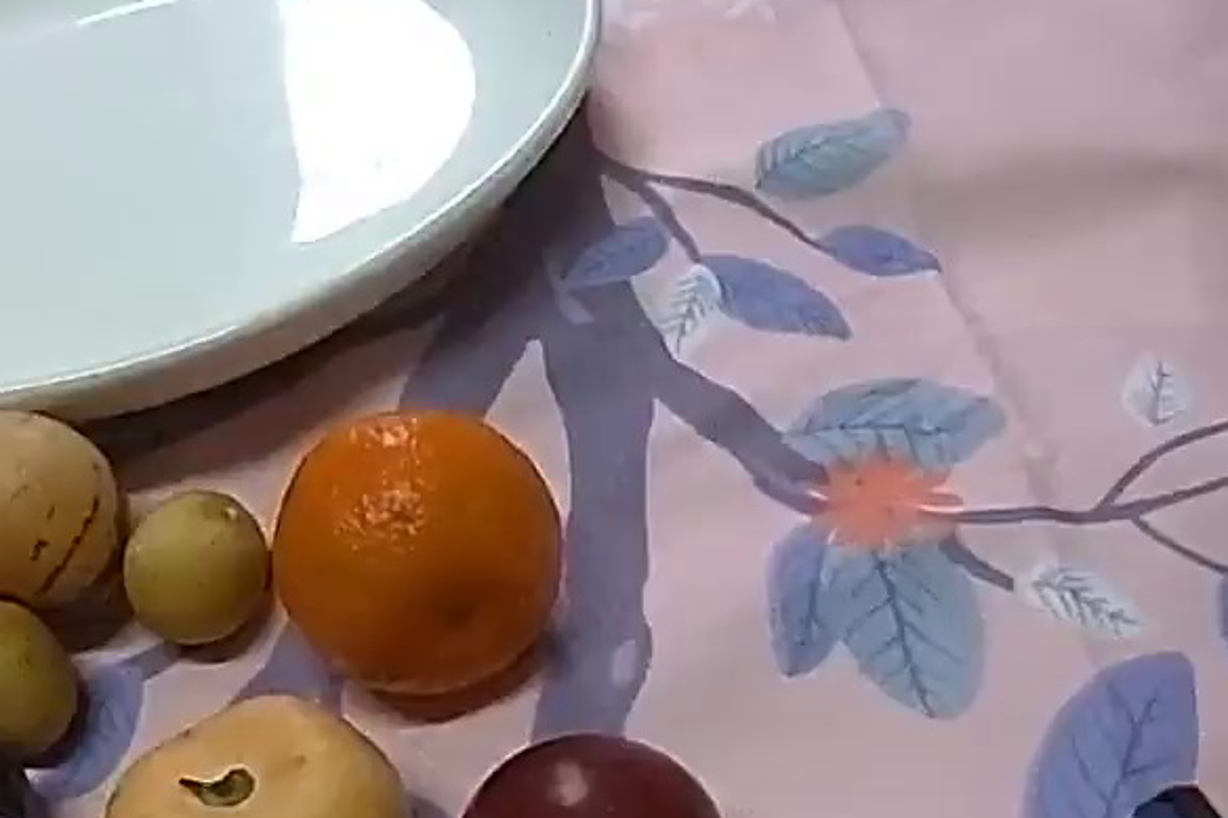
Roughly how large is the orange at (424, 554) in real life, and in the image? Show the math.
Physical size ≈ 4.5 cm
Endpoints: (272, 554), (560, 554)
Apparent size = 560 − 272 = 288 px
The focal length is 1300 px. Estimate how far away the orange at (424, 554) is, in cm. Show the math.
Depth = focal length × physical size / apparent size = 1300 × 4.5 / 288 = 20.3 cm
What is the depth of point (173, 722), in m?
0.212
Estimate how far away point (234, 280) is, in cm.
28.1
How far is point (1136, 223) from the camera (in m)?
0.285
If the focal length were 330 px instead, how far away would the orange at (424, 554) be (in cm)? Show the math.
Depth = focal length × physical size / apparent size = 330 × 4.5 / 288 = 5.2 cm
